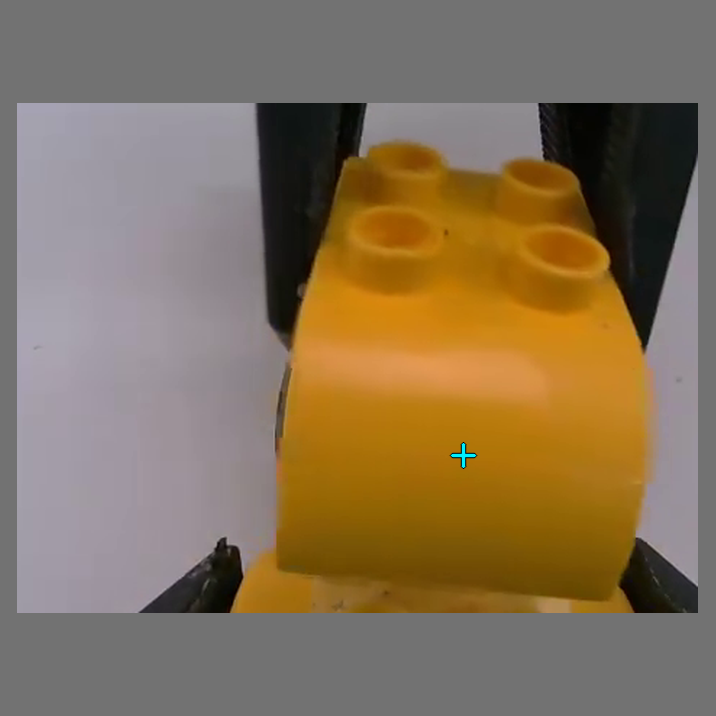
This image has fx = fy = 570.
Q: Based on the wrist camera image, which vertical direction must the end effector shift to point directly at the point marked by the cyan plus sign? That's a move up.
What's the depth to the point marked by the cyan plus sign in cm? About 5.1 centimeters from the camera.
